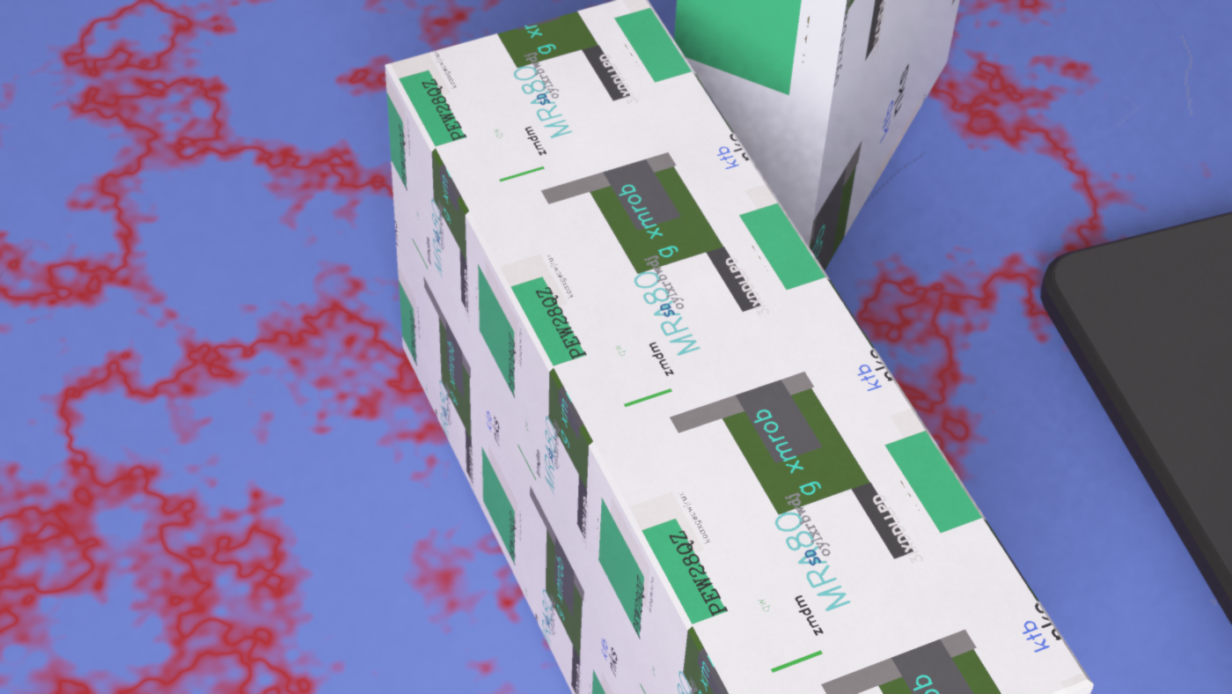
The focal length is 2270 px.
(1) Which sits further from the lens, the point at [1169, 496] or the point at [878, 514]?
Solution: the point at [1169, 496]
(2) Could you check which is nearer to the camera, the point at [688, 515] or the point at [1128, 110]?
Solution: the point at [688, 515]
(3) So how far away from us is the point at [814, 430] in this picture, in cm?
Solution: 37.6 cm
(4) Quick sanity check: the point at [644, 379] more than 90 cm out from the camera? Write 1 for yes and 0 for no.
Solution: 0
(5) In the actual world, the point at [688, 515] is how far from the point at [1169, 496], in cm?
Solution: 14.6 cm
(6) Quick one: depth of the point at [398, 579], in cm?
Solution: 45.7 cm
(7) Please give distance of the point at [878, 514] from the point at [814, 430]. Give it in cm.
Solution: 1.9 cm
